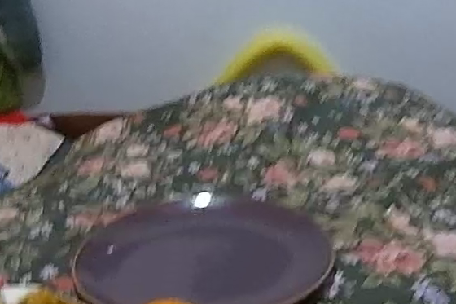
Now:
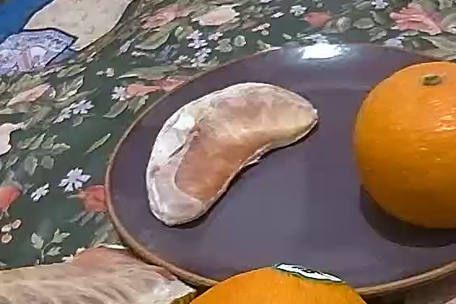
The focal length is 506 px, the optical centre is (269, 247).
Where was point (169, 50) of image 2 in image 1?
[99, 193]
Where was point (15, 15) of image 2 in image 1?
out of view
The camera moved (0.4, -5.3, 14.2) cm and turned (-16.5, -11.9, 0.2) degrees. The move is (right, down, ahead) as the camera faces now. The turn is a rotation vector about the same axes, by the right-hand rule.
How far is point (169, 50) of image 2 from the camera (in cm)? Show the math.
Same point in image 1: (99, 193)
Lens distortion: too large to triangulate
Estimated depth ≈ 41.3 cm
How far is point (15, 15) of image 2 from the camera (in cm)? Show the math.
Same point in image 1: out of view, so can't triangulate
Estimated depth ≈ 85.5 cm
